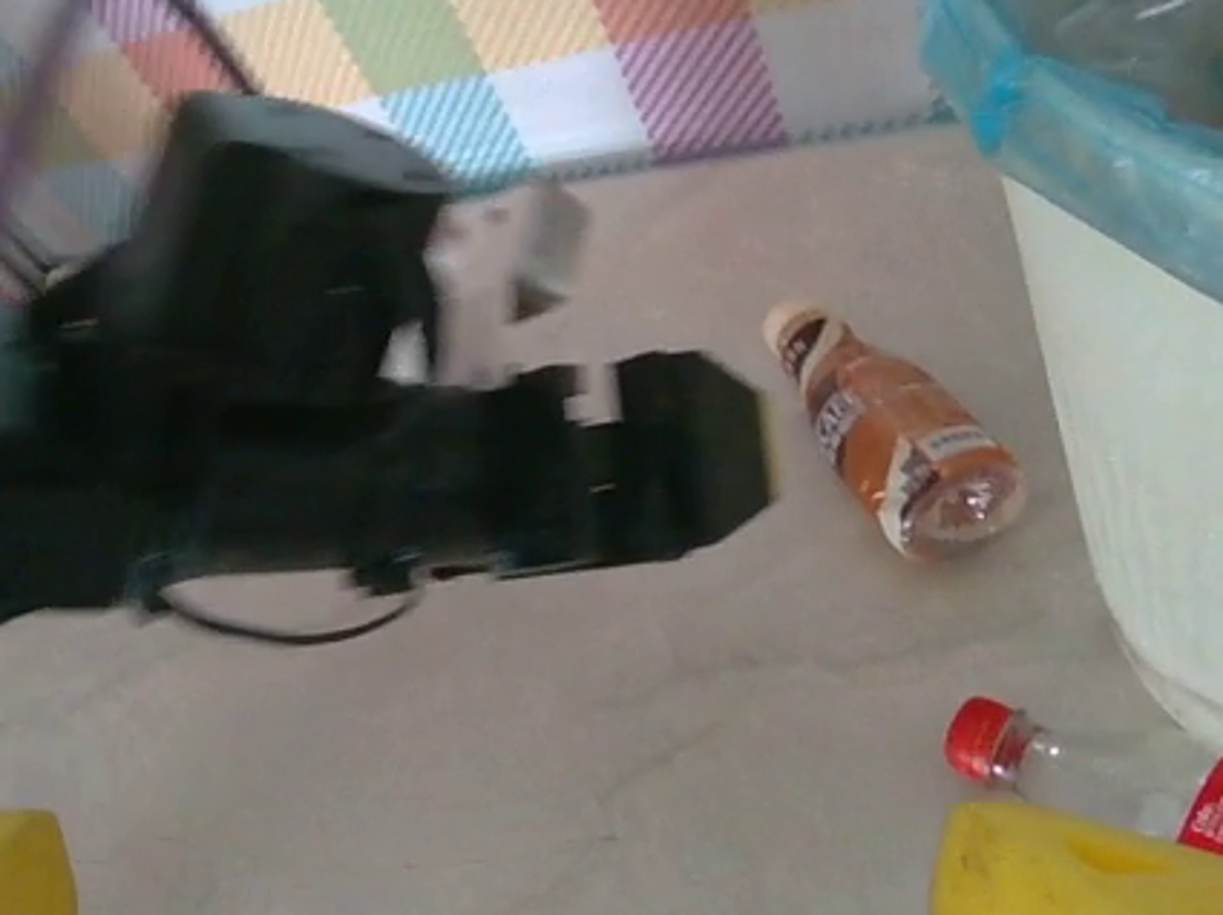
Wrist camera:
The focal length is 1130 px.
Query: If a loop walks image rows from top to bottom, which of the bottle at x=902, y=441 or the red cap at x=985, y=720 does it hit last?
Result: the red cap
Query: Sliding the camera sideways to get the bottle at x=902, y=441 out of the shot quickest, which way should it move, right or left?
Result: left
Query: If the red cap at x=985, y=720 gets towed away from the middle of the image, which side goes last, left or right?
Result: left
